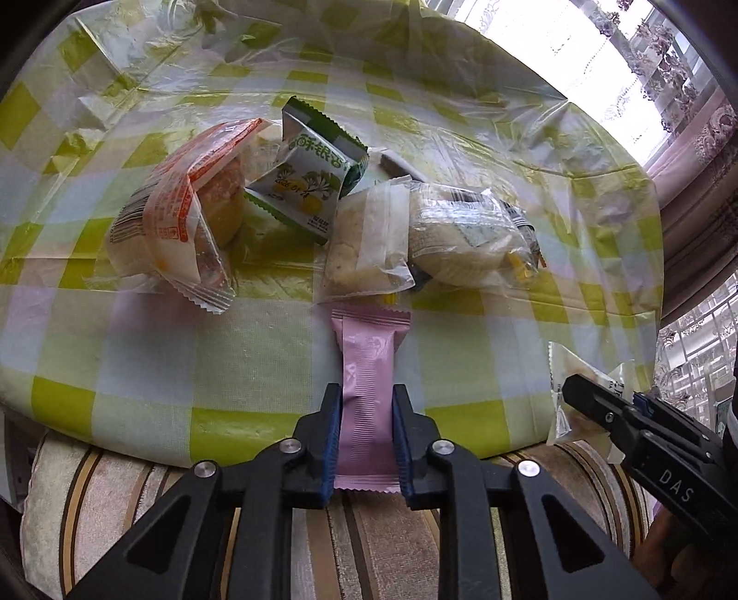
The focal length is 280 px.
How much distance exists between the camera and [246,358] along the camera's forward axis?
0.122m

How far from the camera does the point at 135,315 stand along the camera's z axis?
0.363 ft

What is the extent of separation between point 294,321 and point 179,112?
262 mm

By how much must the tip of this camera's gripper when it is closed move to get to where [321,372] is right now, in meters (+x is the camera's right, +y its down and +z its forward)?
(-0.020, -0.010, 0.000)

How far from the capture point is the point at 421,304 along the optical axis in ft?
0.540

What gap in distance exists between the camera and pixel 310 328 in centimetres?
13.9

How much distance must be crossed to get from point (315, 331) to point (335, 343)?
11 mm

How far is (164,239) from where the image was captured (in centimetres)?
8.3

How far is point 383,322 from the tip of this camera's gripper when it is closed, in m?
0.034

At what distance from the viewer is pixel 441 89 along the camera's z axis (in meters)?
0.384

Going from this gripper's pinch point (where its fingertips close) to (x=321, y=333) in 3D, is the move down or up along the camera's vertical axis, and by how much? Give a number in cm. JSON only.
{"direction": "up", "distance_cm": 2.7}

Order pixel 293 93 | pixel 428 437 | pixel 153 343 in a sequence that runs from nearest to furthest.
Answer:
pixel 428 437
pixel 153 343
pixel 293 93

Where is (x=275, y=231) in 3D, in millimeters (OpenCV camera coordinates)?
(-52, -51, 155)

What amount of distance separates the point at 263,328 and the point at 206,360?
0.032 m

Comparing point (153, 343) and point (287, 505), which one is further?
point (153, 343)

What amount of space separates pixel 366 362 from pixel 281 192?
0.093 meters

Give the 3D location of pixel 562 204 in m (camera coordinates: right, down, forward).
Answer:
(0.291, -0.167, 0.318)

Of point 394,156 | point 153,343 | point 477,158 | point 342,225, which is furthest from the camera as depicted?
point 477,158

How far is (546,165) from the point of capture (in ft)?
1.140

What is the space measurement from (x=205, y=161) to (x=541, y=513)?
161mm

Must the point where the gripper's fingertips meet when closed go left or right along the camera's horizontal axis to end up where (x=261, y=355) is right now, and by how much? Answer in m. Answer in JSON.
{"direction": "left", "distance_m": 0.047}

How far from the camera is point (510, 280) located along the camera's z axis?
0.523 feet

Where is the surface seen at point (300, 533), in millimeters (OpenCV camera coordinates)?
(-25, 86, 89)

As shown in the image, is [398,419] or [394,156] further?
[394,156]

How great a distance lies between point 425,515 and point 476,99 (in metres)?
0.607

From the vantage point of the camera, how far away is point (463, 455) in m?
0.072

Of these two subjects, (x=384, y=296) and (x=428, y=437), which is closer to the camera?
(x=428, y=437)
